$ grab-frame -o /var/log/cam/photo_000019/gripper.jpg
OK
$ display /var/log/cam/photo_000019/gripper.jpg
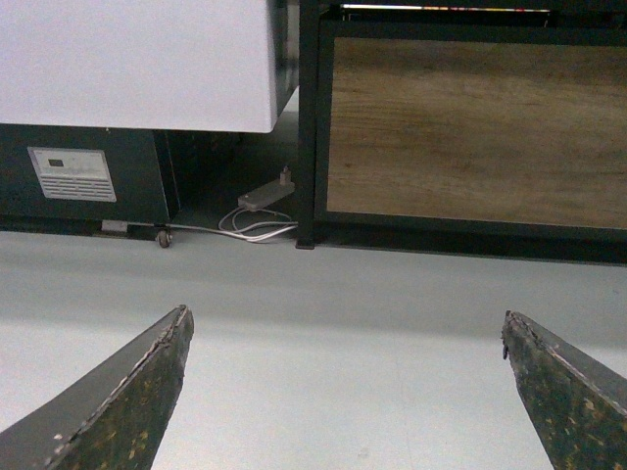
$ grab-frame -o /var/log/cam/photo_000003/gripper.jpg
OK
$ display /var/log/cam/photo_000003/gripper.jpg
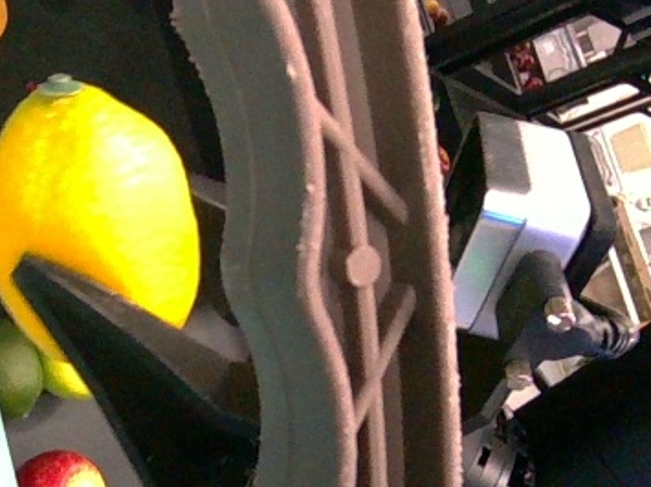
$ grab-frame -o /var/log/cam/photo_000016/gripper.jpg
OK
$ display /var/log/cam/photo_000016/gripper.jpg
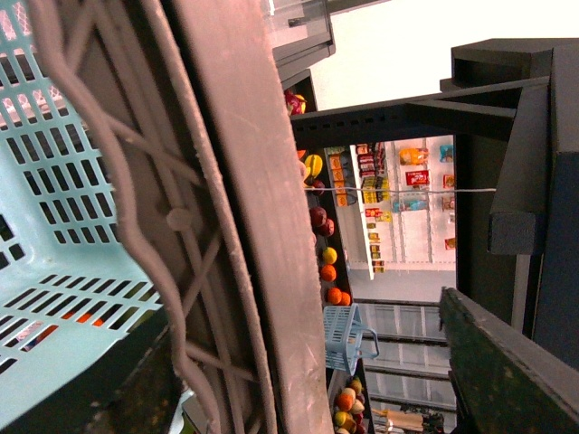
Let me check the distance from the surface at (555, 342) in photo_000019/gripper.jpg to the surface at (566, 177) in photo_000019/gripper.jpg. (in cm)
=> 99.0
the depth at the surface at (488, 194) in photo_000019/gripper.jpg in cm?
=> 93.6
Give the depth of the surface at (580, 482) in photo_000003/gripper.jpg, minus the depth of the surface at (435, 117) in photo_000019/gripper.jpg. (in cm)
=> -67.9
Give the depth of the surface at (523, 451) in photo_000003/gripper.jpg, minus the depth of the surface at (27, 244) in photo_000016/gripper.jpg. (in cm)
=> -12.4
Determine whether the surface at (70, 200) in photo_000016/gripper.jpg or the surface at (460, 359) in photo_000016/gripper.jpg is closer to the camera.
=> surface at (460, 359) in photo_000016/gripper.jpg
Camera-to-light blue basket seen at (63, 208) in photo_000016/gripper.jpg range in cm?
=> 30.4
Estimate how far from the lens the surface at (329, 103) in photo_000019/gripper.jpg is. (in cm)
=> 85.7
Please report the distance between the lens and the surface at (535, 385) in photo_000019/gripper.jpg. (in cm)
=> 8.6
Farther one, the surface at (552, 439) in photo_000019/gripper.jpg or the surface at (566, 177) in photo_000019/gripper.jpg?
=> surface at (566, 177) in photo_000019/gripper.jpg
